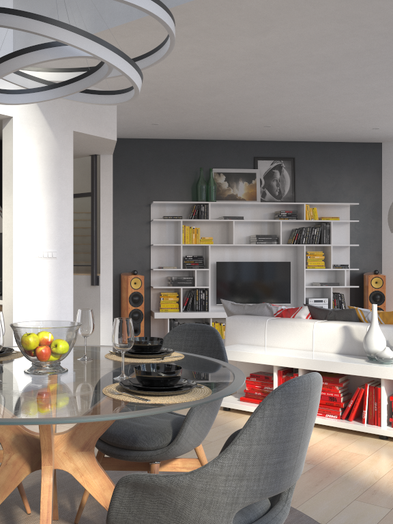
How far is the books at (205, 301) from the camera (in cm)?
872.0
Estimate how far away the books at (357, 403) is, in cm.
429.1
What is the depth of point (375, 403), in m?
4.220
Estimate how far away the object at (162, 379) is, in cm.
200.2
